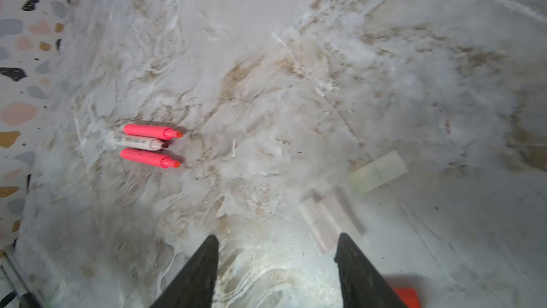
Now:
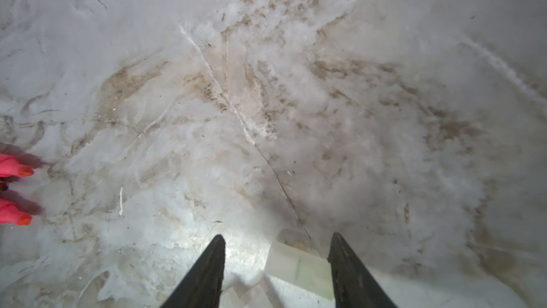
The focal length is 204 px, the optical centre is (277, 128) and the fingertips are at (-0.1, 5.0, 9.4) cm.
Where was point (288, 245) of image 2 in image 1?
[352, 162]
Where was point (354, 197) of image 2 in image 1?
[402, 120]
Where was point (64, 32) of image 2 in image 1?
[203, 52]
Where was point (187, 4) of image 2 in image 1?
[276, 19]
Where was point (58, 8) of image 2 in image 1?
[200, 39]
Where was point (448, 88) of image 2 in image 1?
[471, 30]
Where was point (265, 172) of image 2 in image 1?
[332, 113]
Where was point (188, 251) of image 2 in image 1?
[277, 176]
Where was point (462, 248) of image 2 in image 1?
[503, 148]
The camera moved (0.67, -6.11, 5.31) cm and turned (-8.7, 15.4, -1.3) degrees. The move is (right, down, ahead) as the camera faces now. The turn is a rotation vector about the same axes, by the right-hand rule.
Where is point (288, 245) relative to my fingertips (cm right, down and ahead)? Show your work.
Same point in image 1: (352, 162)
Lens distortion: small
With the camera's turn undone = (352, 162) rotated by (8.7, -15.4, 1.3) degrees = (293, 130)
Parallax in y = 130 - 245 = -115 px
Pixels from centre = 130 - 128 = 2 px
Depth = (focal length * move down - pixels from centre * move ahead) / parallax = (204 * (-6.11) - 2 * 5.31) / (-115) = (-1246.44 - 10.62) / (-115) = -1257.06 / (-115) = 10.9 cm
Right of the camera ≈ 0.6 cm
Down from the camera ≈ 5.8 cm
Offset = (right, down, depth) - fingertips = (0.6, 5.8, 10.9) - (-0.1, 5.0, 9.4) = (0.7, 0.8, 1.5) cm
Between the fingers? maybe
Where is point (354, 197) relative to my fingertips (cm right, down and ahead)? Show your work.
Same point in image 1: (402, 120)
Lens distortion: small
With the camera's turn undone = (402, 120) rotated by (8.7, -15.4, 1.3) degrees = (338, 93)
Parallax in y = 93 - 197 = -104 px
Pixels from centre = 93 - 128 = -35 px
Depth = (focal length * move down - pixels from centre * move ahead) / parallax = (204 * (-6.11) - (-35) * 5.31) / (-104) = (-1246.44 - (-185.85)) / (-104) = -1060.59 / (-104) = 10.2 cm
Right of the camera ≈ 3.8 cm
Down from the camera ≈ 3.2 cm
Offset = (right, down, depth) - fingertips = (3.8, 3.2, 10.2) - (-0.1, 5.0, 9.4) = (3.9, -1.8, 0.8) cm
Between the fingers? maybe
